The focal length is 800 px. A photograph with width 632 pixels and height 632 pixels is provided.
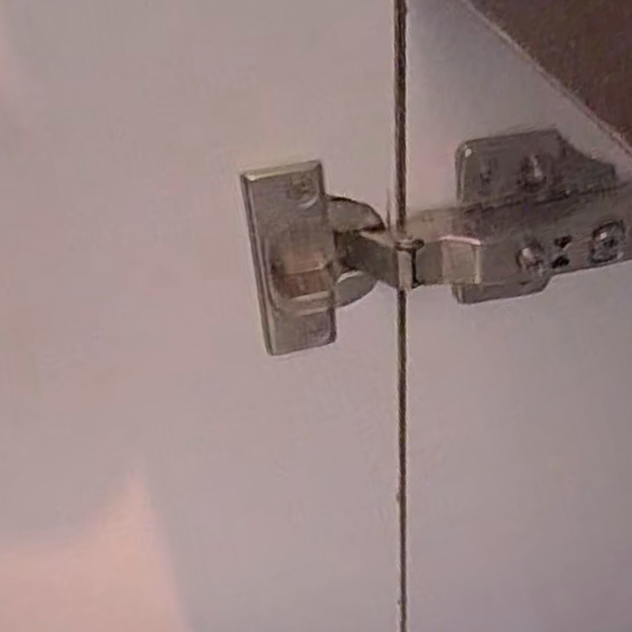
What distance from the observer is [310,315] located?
247 mm

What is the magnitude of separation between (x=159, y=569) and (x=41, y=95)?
7.82 inches

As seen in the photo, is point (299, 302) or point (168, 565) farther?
point (168, 565)

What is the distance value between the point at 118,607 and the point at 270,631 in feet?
0.25

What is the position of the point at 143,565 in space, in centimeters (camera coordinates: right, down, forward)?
(-6.9, 10.0, 31.9)

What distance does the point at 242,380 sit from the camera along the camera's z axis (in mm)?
289

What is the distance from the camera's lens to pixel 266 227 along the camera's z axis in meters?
0.23

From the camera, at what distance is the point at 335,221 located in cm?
23.1

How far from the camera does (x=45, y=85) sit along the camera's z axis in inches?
7.85

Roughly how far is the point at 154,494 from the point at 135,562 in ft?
0.11

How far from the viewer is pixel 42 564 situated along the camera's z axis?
30.2 cm

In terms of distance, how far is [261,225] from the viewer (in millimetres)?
227

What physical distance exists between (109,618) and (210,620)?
4.5 cm

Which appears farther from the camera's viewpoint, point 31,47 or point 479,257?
point 479,257

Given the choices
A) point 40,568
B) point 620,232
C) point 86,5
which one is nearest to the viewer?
point 86,5

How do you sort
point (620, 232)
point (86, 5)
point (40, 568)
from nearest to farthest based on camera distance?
point (86, 5) → point (620, 232) → point (40, 568)

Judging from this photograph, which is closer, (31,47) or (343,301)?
(31,47)

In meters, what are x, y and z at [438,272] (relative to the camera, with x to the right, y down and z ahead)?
(0.035, -0.012, 0.232)

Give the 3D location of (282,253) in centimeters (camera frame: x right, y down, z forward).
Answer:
(-1.0, -1.8, 23.4)

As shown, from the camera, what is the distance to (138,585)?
32.3cm

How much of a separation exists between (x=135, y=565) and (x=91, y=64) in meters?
0.20

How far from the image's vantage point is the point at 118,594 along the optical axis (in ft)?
1.06
